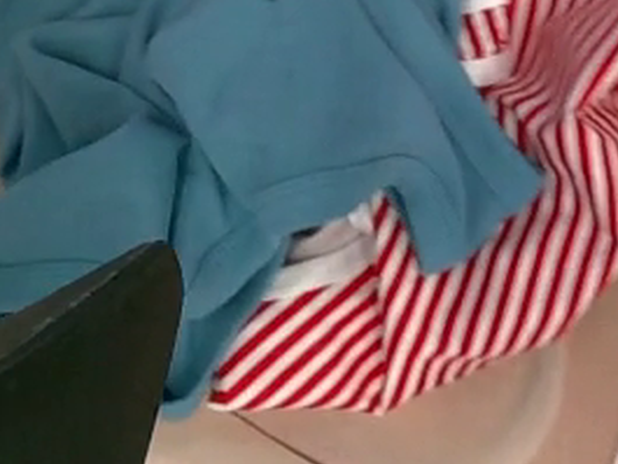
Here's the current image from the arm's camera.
<question>Estimate the true distance between the point at [108, 101] and the point at [509, 357]. I need it in cm. Answer in a sentence.</question>
<answer>I'd say 21.0 cm.</answer>
<question>Estimate the true distance between the point at [236, 215] and the point at [199, 101]. I need it in cm. Answer in a sentence.</question>
<answer>I'd say 4.7 cm.</answer>
<question>Estimate the true distance between the point at [402, 15] and the point at [194, 40]. I need it in cm. Answer in a sentence.</question>
<answer>I'd say 7.9 cm.</answer>
